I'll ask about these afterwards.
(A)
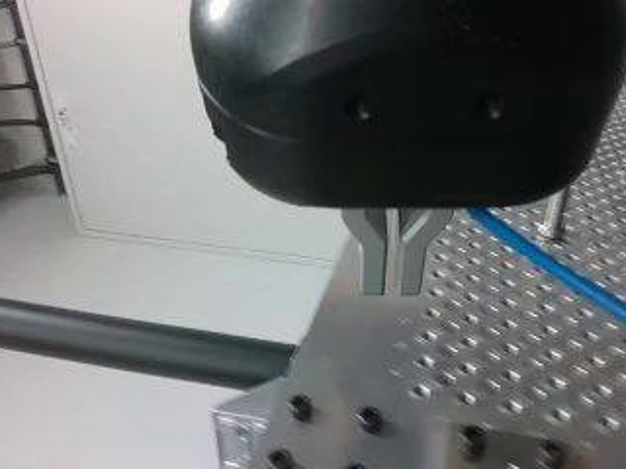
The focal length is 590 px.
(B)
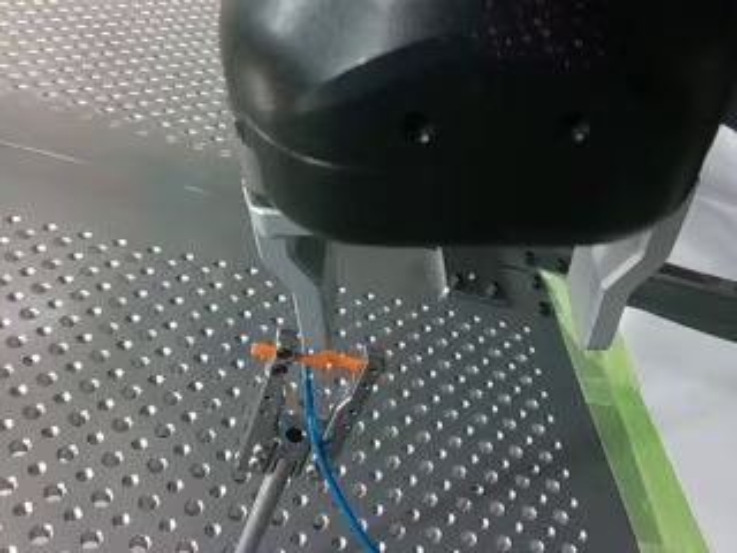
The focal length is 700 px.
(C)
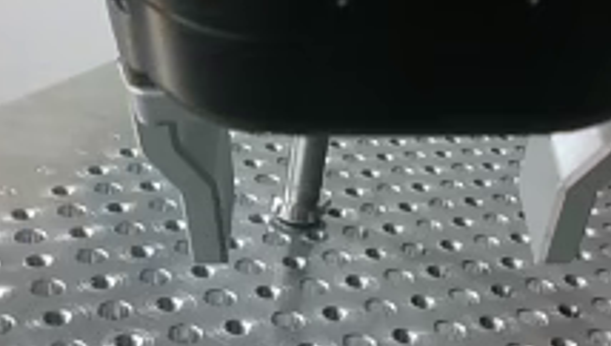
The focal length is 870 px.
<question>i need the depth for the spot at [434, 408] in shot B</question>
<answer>Close to 41.9 cm.</answer>
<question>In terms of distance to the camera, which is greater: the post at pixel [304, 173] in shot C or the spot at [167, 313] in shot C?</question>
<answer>The post at pixel [304, 173] in shot C is further away.</answer>
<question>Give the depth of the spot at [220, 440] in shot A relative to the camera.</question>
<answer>28.6 cm.</answer>
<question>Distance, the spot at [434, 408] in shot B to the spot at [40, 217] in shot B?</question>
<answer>Just about 26.3 cm.</answer>
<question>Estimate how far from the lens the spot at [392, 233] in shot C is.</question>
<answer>Depth: 28.9 cm.</answer>
